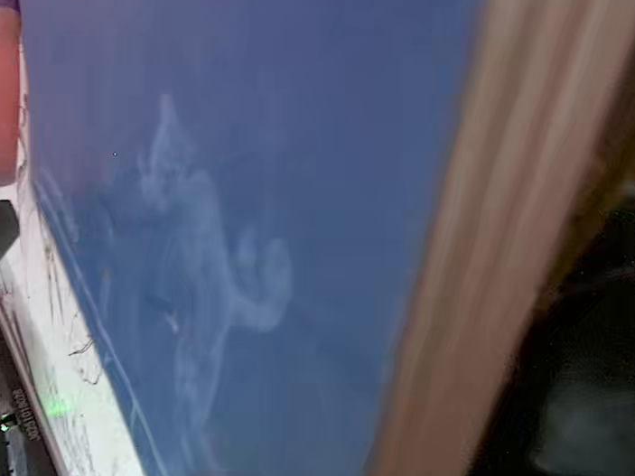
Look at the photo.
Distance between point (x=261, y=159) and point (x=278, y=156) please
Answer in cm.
About 0.3 cm.
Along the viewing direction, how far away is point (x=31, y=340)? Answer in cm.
About 40.9 cm.
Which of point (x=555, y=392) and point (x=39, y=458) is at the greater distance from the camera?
Point (x=39, y=458).
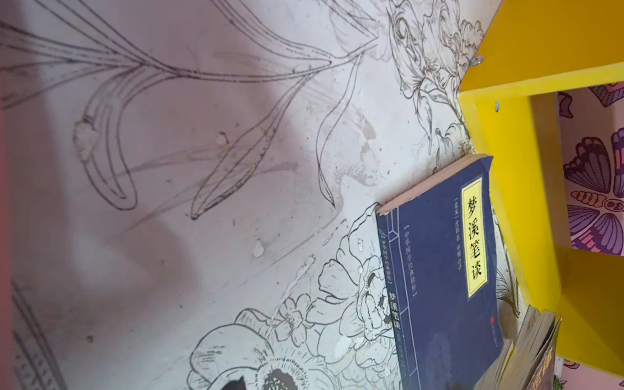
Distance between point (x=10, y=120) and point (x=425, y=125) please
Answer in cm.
About 20.4 cm.
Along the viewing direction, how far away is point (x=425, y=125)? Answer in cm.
About 21.8 cm.
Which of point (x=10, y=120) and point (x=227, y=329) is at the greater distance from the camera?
Point (x=227, y=329).
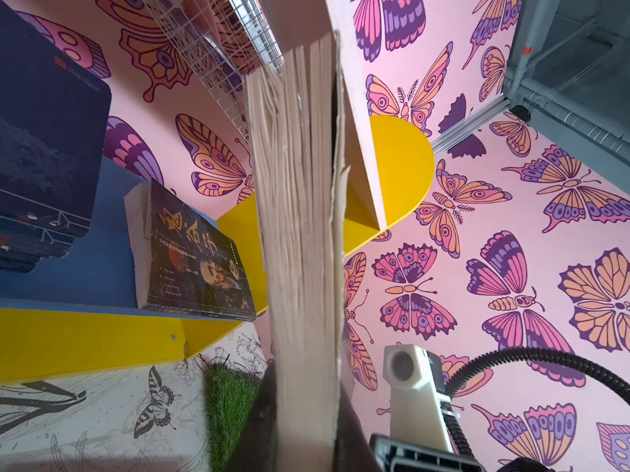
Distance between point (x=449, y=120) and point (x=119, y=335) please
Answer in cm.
About 89.8 cm.
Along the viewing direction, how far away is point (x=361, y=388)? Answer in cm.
About 67.2 cm.
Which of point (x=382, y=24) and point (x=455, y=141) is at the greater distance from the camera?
Point (x=455, y=141).
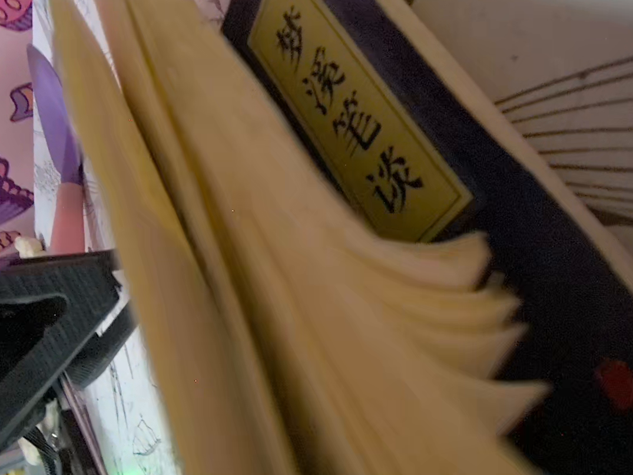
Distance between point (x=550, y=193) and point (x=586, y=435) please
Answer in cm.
About 4.3 cm.
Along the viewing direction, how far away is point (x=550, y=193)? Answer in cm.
About 7.6 cm.
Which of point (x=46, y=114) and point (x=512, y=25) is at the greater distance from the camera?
Point (x=46, y=114).
